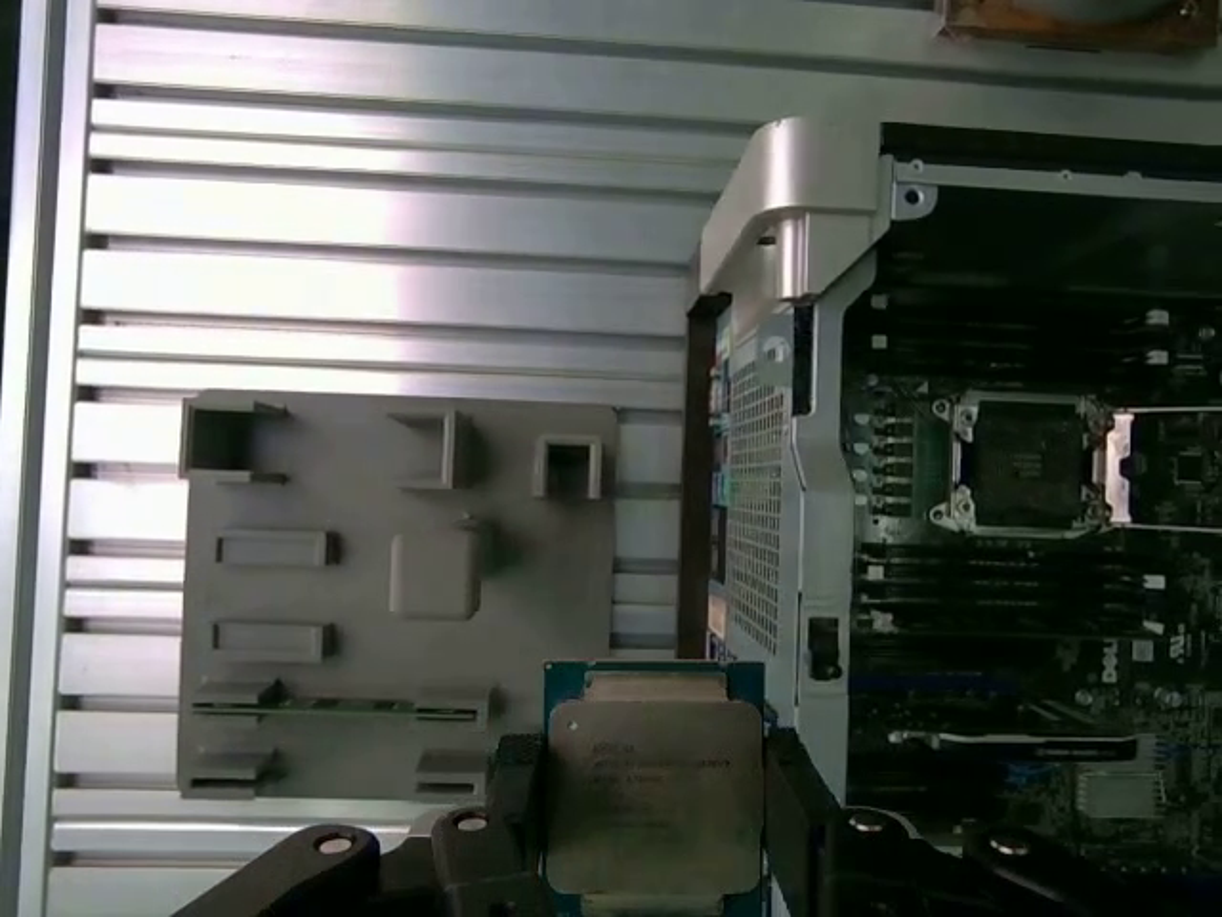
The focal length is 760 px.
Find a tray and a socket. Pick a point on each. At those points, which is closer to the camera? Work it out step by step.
Tray: pixel (401, 572), depth: about 25.3 cm
Socket: pixel (1032, 463), depth: about 39.3 cm
Comparison: 25.3 < 39.3
Closer: tray
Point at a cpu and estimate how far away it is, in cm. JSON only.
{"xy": [650, 793], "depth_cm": 14.8}
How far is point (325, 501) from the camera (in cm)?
38.9
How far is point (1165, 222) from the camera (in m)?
0.275
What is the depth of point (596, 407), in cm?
39.9
